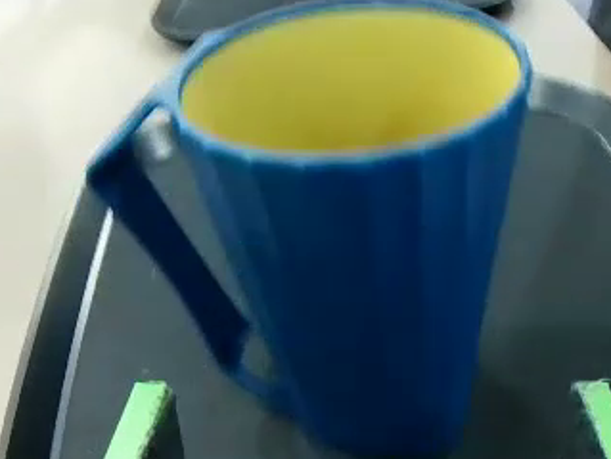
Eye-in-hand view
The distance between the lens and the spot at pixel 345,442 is 20cm.
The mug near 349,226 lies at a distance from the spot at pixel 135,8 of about 48cm.
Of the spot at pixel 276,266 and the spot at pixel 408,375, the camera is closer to the spot at pixel 276,266.
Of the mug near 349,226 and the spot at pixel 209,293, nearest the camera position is the mug near 349,226.
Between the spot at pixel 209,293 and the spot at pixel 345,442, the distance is 6cm.
